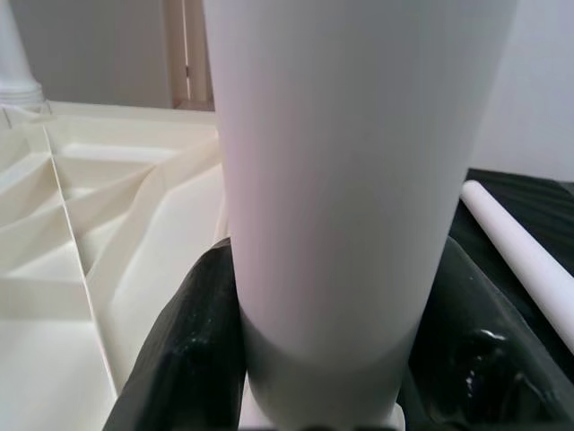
What's the depth to pixel column 36, row 148?
around 38.4 centimeters
What's the depth to pixel column 378, row 382?
around 6.4 centimeters
What's the depth to pixel column 525, row 185?
around 41.8 centimeters
What's the depth to pixel column 18, row 98?
around 40.3 centimeters
What's the depth to pixel column 433, row 295?
around 6.1 centimeters
What's the depth to pixel column 32, row 131?
around 38.3 centimeters
